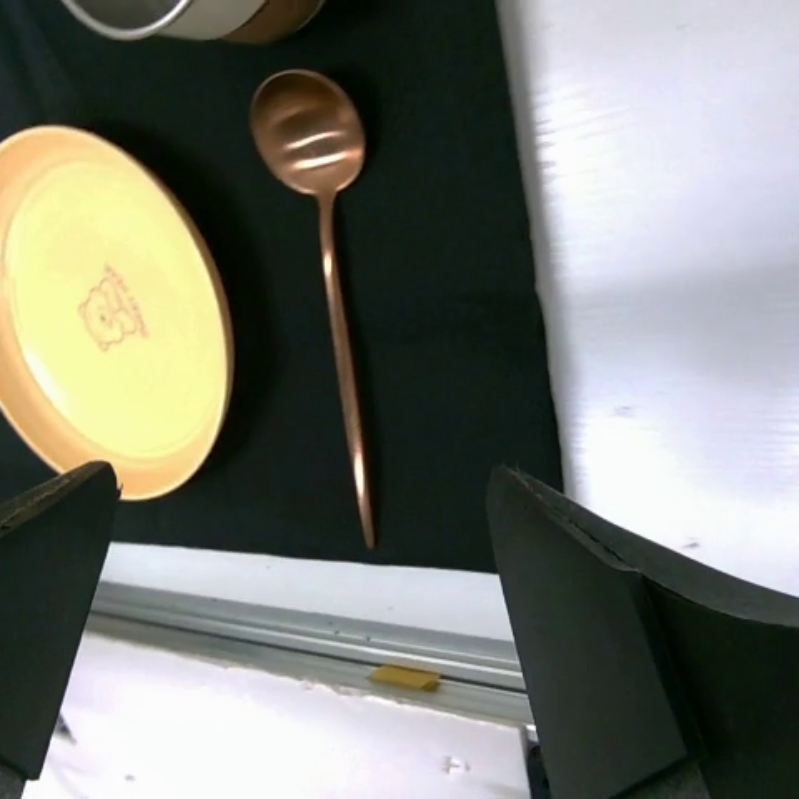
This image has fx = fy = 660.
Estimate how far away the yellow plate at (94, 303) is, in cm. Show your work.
Actual span ≈ 19.5 cm
Edges: (8, 140), (180, 484)
Span in the image = sqrt((180 - 8)^2 + (484 - 140)^2) = 385 px
Depth = focal length * actual span / span in the image = 660 * 19.5 / 385 = 33.4 cm
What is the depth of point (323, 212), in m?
0.28
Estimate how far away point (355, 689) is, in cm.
37.6
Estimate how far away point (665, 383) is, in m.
0.24
